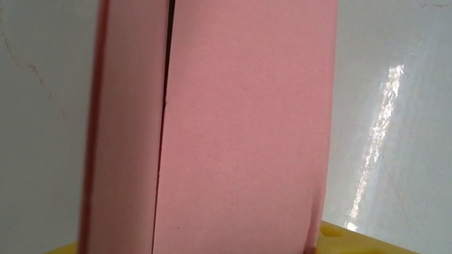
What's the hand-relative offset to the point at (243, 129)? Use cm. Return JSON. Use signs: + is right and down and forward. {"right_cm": 0.4, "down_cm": -4.1, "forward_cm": -0.9}
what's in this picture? A close-up of a pink, box-like object with a dark seam down it, in front of a shiny pale grey surface, with bits of yellow along the bottom edge.
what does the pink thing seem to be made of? It looks like matte cardboard or thick paper.
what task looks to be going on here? Looks like the gripper is holding or closing in on something pink, but the exact task isn't clear from this one frame.
